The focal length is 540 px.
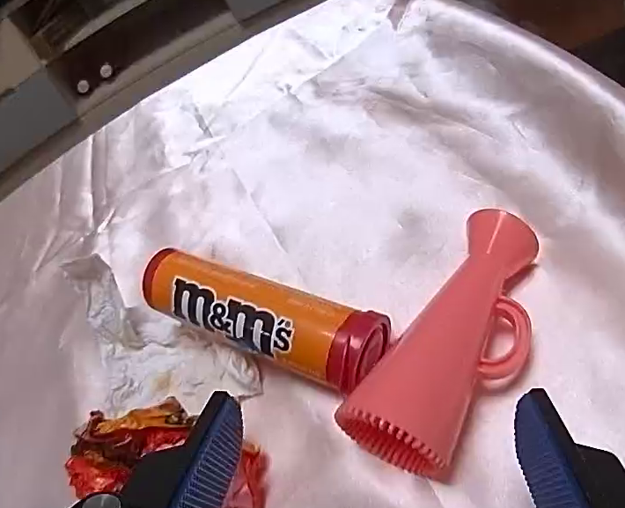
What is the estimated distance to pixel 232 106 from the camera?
0.357 metres

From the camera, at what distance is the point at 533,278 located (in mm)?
186

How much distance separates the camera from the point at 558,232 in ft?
0.630

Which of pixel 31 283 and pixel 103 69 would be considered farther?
pixel 103 69

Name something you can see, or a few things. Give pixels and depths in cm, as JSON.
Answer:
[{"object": "pink plastic horn", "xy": [437, 359], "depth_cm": 15.4}, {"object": "wrapper", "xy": [121, 443], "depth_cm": 16.8}]

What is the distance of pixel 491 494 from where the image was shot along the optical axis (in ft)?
0.477

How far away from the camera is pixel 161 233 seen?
295 millimetres

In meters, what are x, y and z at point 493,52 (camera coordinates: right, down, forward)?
(0.093, -0.108, 0.261)

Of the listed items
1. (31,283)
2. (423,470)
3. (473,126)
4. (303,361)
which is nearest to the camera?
(423,470)

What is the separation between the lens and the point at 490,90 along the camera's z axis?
0.823ft

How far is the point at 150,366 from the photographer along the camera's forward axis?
23.2 cm

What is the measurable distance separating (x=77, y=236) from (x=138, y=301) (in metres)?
0.102

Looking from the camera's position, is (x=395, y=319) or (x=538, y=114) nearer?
(x=395, y=319)

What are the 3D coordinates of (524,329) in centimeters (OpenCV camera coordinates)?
(6.7, 2.4, 16.2)

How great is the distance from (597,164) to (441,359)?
0.359 feet

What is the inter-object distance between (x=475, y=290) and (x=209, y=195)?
0.177m

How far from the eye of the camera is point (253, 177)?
0.293 meters

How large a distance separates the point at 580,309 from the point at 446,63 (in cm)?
16.9
